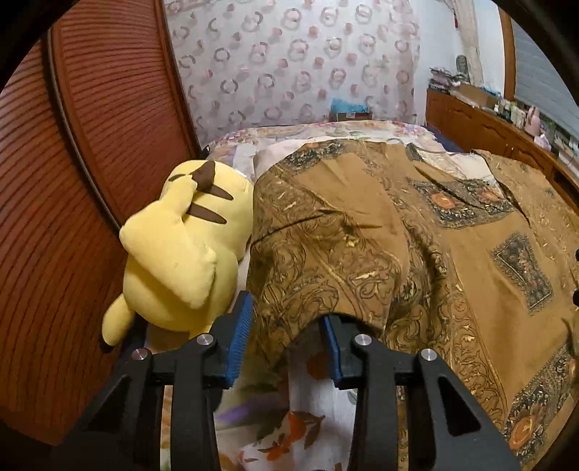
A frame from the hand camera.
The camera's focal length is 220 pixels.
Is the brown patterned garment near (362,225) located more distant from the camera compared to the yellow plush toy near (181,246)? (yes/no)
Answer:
no
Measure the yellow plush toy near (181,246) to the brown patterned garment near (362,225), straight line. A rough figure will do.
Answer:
~11 inches
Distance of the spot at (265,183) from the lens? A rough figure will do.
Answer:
~9 inches
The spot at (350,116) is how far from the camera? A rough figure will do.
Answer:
~62 inches
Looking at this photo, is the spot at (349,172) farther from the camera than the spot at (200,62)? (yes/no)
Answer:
no
